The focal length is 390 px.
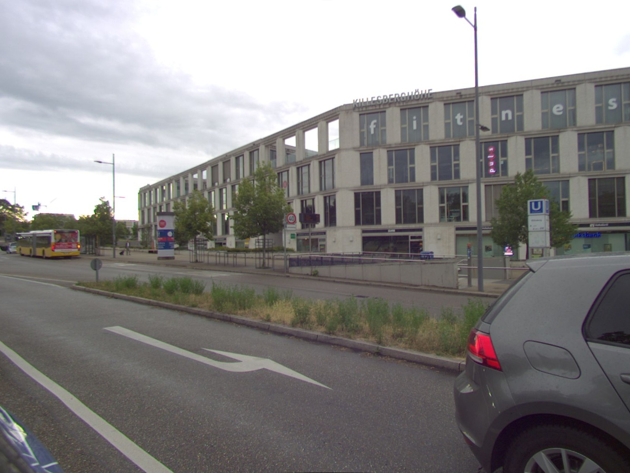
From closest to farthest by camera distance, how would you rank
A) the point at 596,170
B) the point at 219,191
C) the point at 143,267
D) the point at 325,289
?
the point at 325,289
the point at 143,267
the point at 596,170
the point at 219,191

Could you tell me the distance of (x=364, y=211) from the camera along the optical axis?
4328cm

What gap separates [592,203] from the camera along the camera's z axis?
33562mm

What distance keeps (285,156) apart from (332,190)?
14.0 m

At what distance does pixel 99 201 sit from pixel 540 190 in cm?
4474

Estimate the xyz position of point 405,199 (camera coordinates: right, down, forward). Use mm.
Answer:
(9031, -3623, 38873)

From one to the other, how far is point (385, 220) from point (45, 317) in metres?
33.4

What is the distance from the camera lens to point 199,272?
81.8 ft

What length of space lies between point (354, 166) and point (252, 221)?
1840 cm

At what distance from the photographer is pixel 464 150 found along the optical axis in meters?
36.7

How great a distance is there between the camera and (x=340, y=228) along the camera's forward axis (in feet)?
134

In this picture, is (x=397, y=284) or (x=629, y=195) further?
(x=629, y=195)

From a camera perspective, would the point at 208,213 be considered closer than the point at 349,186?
Yes

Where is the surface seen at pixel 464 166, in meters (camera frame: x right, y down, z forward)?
(14.15, -6.46, 36.63)

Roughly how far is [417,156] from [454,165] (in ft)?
11.7

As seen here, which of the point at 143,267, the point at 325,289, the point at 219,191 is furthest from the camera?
the point at 219,191

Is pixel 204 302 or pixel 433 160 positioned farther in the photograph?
pixel 433 160

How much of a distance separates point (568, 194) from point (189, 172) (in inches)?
2395

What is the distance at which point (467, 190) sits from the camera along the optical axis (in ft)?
120

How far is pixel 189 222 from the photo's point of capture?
96.3ft

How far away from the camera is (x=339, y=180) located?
134 ft

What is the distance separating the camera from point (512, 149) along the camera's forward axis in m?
35.3

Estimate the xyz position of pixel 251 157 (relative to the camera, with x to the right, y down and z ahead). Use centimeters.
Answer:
(-885, -1091, 5585)
